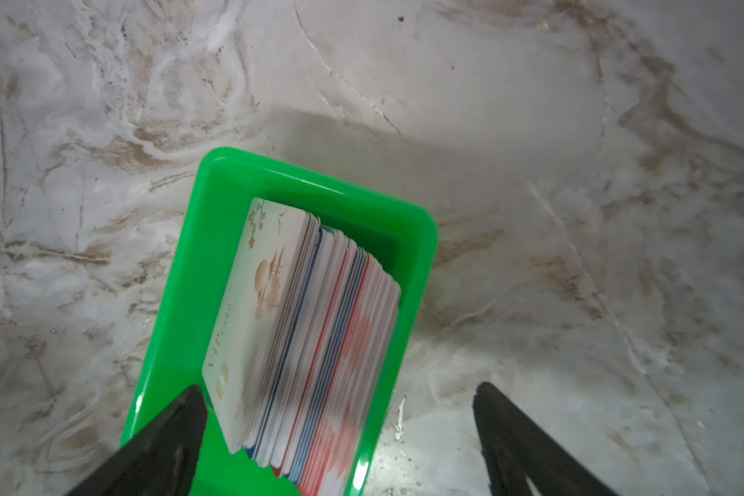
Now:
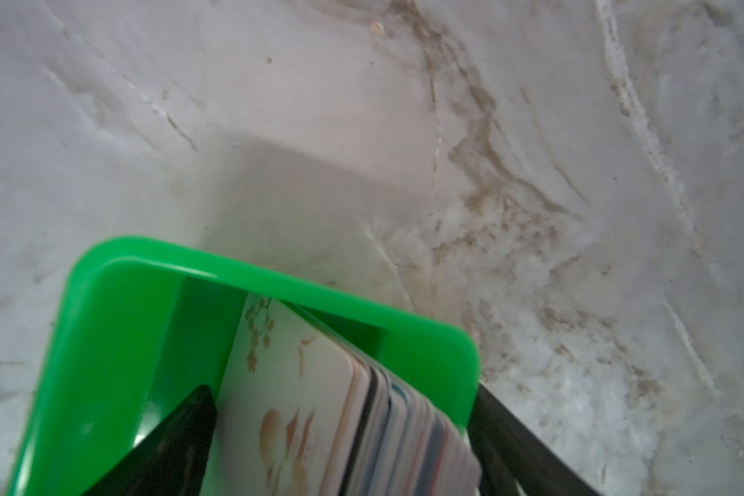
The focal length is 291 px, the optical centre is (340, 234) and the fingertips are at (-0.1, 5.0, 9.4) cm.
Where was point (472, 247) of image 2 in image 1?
[650, 206]
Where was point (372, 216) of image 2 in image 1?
[538, 177]
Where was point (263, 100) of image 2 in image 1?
[448, 96]
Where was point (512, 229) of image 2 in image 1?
[703, 188]
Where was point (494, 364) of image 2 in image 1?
[685, 329]
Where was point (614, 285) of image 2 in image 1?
out of view
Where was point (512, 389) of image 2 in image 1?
[712, 360]
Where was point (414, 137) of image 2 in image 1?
[580, 108]
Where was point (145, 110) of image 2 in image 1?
[370, 112]
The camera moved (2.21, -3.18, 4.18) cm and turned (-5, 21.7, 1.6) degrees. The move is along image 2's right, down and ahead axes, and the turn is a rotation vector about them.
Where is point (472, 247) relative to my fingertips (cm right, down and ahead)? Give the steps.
In image 1: (650, 206)
Lens distortion: small
Corrected for the turn = (650, 206) rotated by (5, -21.7, -1.6) degrees = (477, 185)
Shift in y = 185 - 247 = -62 px
Pixels from centre = 185 - 234 = -49 px
Depth = (focal length * move down - pixels from centre * move ahead) / shift = (291 * (-3.18) - (-49) * 4.18) / (-62) = (-925.38 - (-204.82)) / (-62) = -720.56 / (-62) = 11.6 cm
Right of the camera = (x - centre x) * depth / focal length = (472 - 340) * 11.6 / 291 = 5.3 cm
Down from the camera = (y - centre y) * depth / focal length = (247 - 234) * 11.6 / 291 = 0.5 cm
From the fingertips = (right, down, depth) - fingertips = (5.3, 0.5, 11.6) - (-0.1, 5.0, 9.4) = (5.4, -4.5, 2.2) cm
Between the fingers? no
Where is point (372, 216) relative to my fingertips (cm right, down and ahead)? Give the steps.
In image 1: (538, 177)
Lens distortion: small
Corrected for the turn = (538, 177) rotated by (5, -21.7, -1.6) degrees = (405, 157)
Shift in y = 157 - 216 = -59 px
Pixels from centre = 157 - 234 = -77 px
Depth = (focal length * move down - pixels from centre * move ahead) / shift = (291 * (-3.18) - (-77) * 4.18) / (-59) = (-925.38 - (-321.86)) / (-59) = -603.52 / (-59) = 10.2 cm
Right of the camera = (x - centre x) * depth / focal length = (372 - 340) * 10.2 / 291 = 1.1 cm
Down from the camera = (y - centre y) * depth / focal length = (216 - 234) * 10.2 / 291 = -0.6 cm
From the fingertips = (right, down, depth) - fingertips = (1.1, -0.6, 10.2) - (-0.1, 5.0, 9.4) = (1.2, -5.6, 0.8) cm
Between the fingers? no
